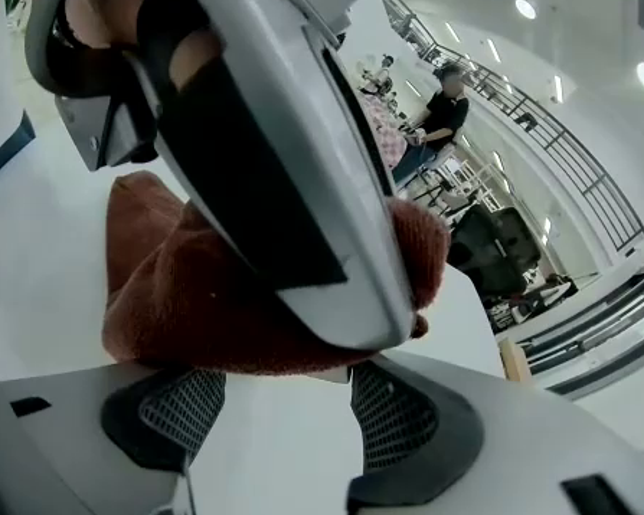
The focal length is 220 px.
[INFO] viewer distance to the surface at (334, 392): 21.2cm
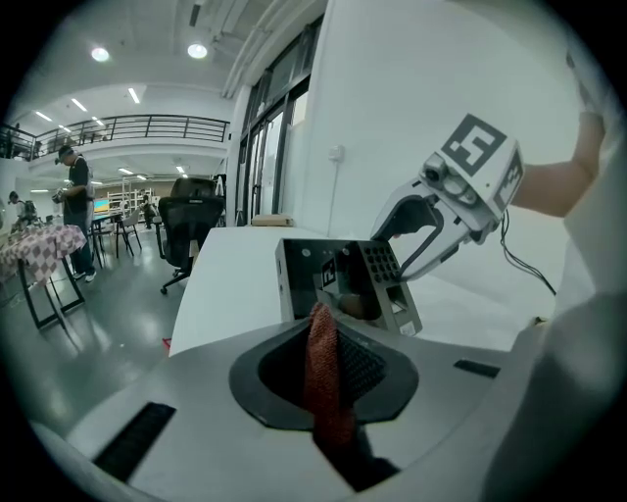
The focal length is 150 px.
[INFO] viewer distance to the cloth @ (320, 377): 6.8cm
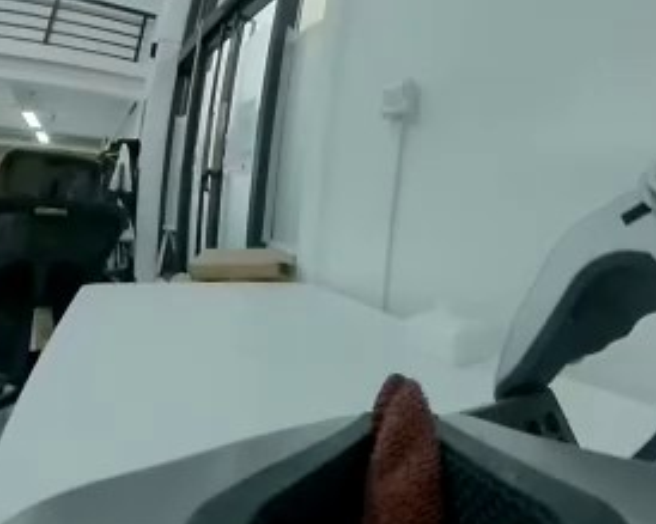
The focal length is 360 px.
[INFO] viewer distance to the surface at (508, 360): 14.7cm
